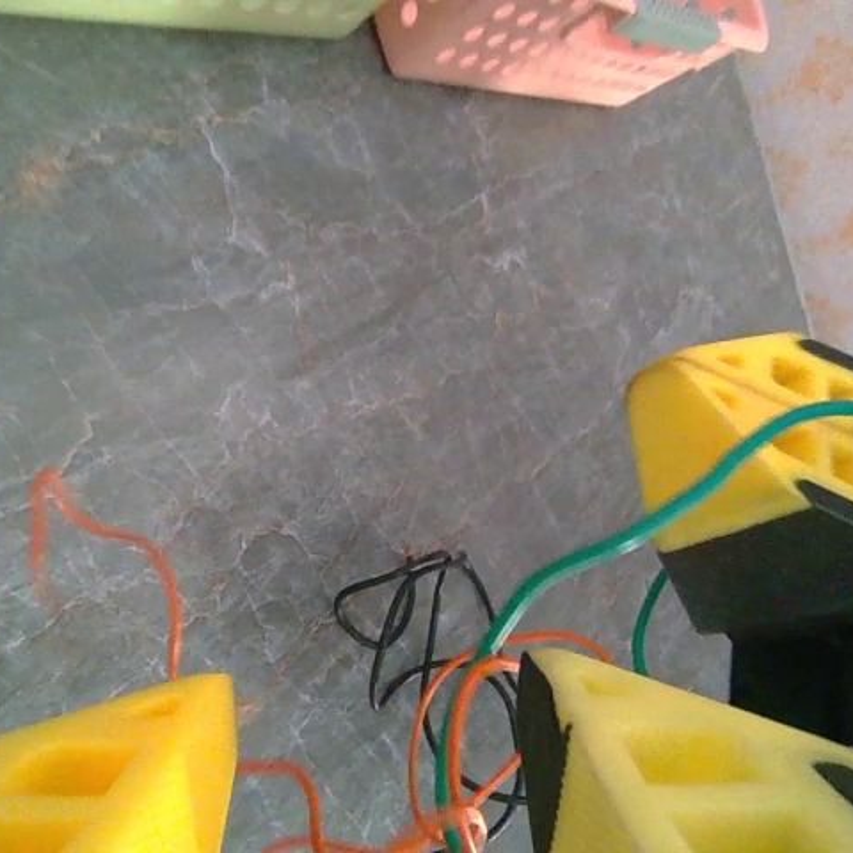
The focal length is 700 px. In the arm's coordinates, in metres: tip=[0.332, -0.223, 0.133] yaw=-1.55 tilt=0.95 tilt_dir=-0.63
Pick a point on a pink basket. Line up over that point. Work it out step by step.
Pink basket: pixel (594, 52)
Spot straight below the gripper: (88, 649)
Error right in the picture ≈ 0.186 m
Error up in the picture ≈ 0.254 m
Picture right, in the arm's axes = (cos(yaw), sin(yaw)) = (cos(-1.55), sin(-1.55)) = (0.021, -1.000)
Picture up, in the arm's axes = (-sin(yaw), cos(yaw)) = (1.000, 0.021)
Move = error right × picture right + error up × picture up = 0.186 × (0.021, -1.000) + 0.254 × (1.000, 0.021) = (0.258, -0.181) m
Target = tip + move = (0.332, -0.223) + (0.258, -0.181) = (0.590, -0.404) m
Length of the move = √(0.258² + (-0.181)²) = 0.315 m
Lined up to begin with (within 0.02 m)? 0.315 ≥ 0.02, so no
